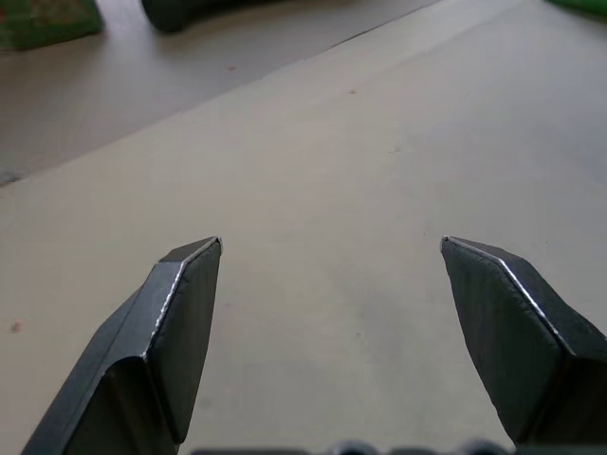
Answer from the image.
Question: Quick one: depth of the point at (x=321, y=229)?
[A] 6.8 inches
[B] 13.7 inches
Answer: [A] 6.8 inches

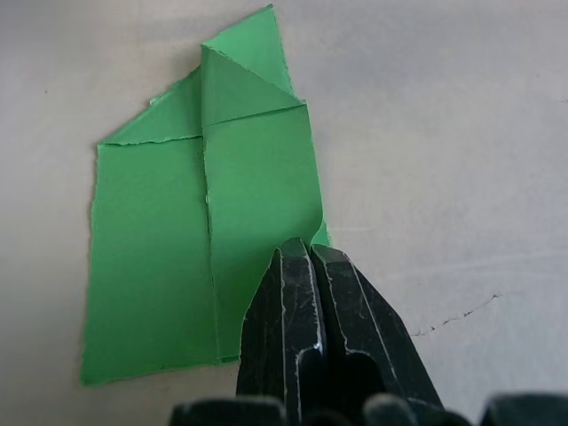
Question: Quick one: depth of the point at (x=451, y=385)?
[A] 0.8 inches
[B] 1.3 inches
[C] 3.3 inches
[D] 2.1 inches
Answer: [C] 3.3 inches

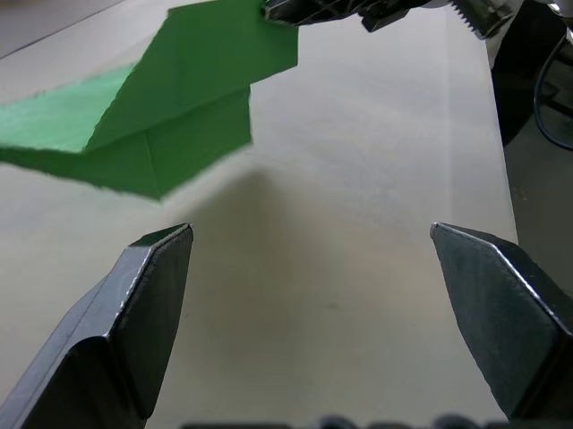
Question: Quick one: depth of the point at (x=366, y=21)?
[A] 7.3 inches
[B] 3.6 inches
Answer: [A] 7.3 inches

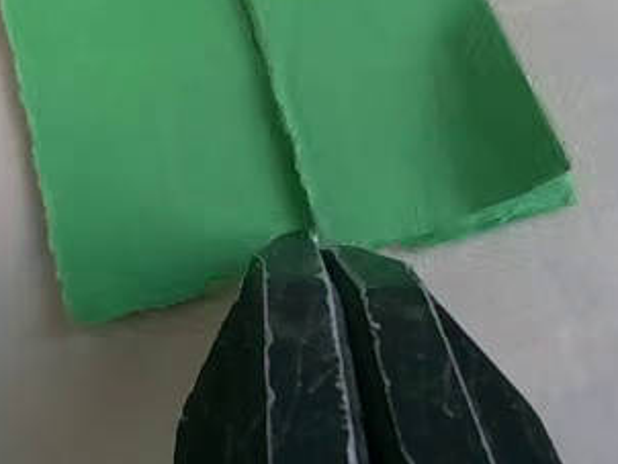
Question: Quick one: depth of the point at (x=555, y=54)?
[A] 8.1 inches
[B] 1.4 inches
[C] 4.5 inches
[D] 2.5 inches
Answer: [C] 4.5 inches

